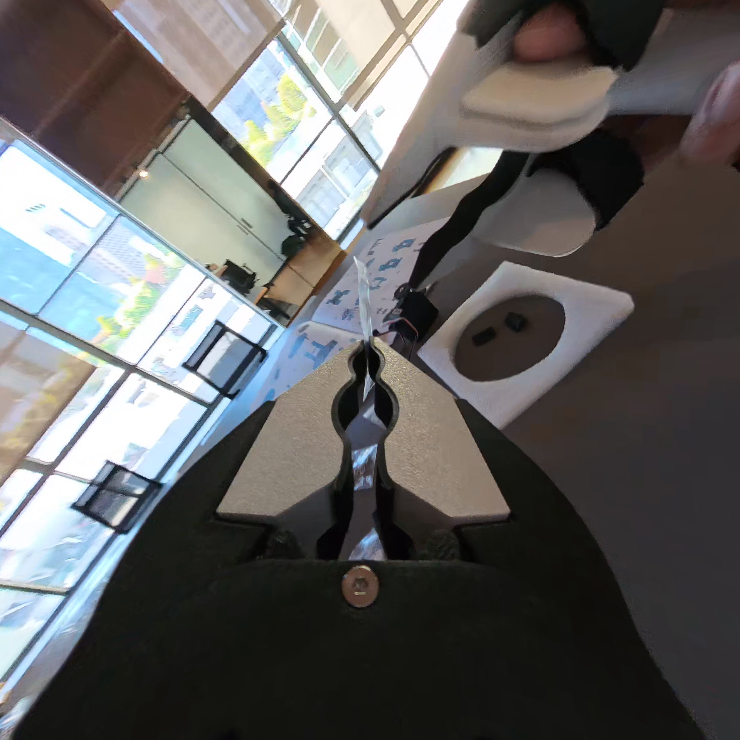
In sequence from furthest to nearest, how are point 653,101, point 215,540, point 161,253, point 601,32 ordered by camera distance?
point 161,253 → point 653,101 → point 601,32 → point 215,540

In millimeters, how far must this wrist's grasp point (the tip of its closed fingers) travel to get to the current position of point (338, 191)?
3967

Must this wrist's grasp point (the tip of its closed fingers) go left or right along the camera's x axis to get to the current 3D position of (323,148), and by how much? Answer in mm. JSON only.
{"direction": "left", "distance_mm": 496}

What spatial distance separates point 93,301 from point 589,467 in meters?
3.740

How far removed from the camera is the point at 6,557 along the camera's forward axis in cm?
300.4

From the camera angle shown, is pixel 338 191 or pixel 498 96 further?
pixel 338 191

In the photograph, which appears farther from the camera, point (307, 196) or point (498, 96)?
point (307, 196)

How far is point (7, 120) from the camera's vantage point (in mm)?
1909

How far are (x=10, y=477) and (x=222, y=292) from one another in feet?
8.307

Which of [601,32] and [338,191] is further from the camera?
[338,191]

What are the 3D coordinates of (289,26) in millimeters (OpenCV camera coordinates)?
(-747, -3197, 2885)

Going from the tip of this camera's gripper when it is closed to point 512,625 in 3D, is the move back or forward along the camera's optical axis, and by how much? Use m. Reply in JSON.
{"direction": "back", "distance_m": 0.107}

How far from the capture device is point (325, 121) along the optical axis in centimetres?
327.2

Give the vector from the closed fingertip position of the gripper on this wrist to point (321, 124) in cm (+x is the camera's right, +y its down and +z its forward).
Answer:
(-50.8, -256.7, 310.9)

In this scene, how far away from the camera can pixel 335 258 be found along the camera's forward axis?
300.2 cm

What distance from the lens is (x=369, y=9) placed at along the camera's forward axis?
3144 mm

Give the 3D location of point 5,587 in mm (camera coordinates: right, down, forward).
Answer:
(-3563, 2131, 3036)

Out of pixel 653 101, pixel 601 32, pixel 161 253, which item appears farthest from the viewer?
pixel 161 253

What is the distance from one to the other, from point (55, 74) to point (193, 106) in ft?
2.657

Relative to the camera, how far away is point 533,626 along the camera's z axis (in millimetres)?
45

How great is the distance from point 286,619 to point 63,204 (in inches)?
147.65

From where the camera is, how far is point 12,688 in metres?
2.888

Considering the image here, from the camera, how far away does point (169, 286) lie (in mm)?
3027

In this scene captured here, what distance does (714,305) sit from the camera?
0.167m

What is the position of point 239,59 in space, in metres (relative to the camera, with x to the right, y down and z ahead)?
(-1.133, -2.692, 2.688)

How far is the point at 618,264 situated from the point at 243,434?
266 millimetres

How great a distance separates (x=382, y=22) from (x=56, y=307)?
165.85 inches
